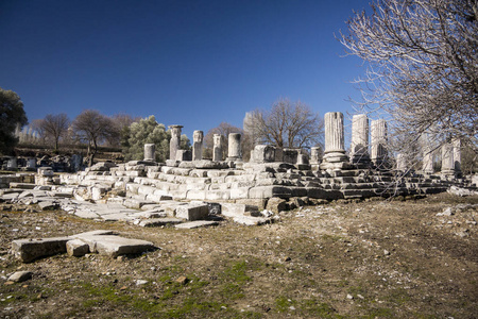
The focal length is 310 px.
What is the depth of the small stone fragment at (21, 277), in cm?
334.4
